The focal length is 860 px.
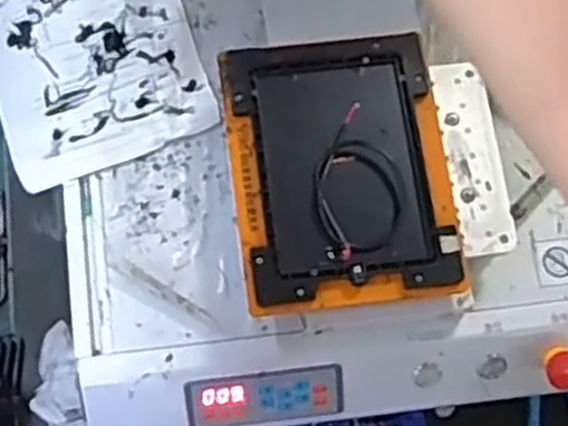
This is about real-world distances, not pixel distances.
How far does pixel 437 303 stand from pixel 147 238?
22.3 centimetres

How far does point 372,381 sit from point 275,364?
7.7 cm

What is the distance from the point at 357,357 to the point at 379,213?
117mm

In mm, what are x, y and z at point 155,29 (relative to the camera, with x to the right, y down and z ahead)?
(-104, -148, 689)

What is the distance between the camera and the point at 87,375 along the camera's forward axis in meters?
0.619

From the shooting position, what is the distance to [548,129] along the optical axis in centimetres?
29.9

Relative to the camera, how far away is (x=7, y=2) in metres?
0.711

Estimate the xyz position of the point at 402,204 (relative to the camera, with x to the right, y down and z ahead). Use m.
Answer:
(0.082, -0.006, 0.601)

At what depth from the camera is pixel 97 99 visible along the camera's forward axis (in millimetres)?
675

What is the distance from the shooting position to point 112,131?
2.190ft

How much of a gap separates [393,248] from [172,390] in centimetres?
19.3

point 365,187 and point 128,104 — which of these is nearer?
point 365,187

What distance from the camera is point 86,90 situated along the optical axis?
0.678m

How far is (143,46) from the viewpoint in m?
0.682

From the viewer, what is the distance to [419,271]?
59.3 centimetres

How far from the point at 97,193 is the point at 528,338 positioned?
34.5 centimetres

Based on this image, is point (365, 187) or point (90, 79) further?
point (90, 79)

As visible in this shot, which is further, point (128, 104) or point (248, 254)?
point (128, 104)

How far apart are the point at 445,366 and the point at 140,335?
231 millimetres

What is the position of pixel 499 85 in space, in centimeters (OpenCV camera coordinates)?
(7.6, -4.5, 30.7)

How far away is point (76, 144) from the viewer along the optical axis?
66.6 cm
